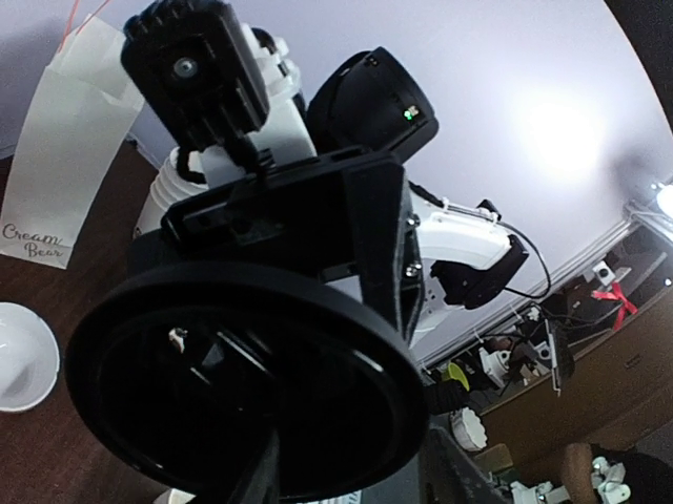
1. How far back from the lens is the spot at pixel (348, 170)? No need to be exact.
It's roughly 13 centimeters from the lens.
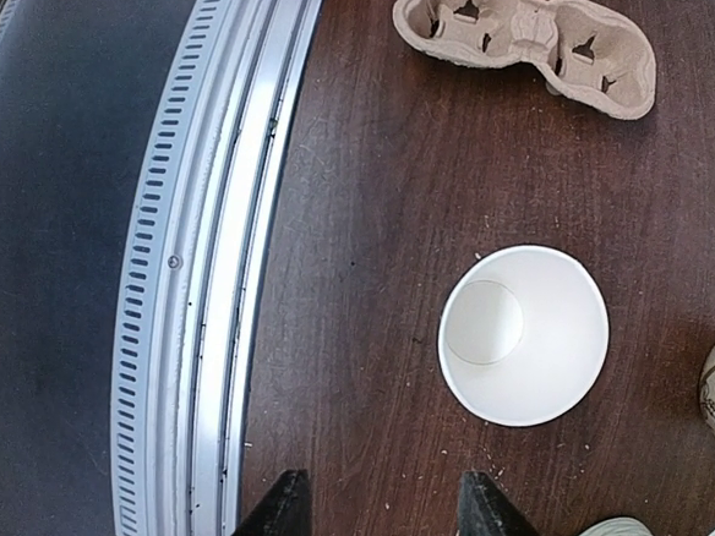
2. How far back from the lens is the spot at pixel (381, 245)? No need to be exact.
It's roughly 30 centimeters from the lens.
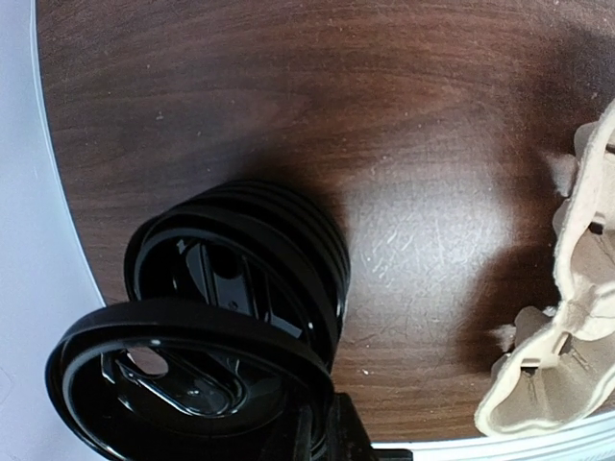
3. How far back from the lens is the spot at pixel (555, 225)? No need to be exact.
It's roughly 14 centimeters from the lens.
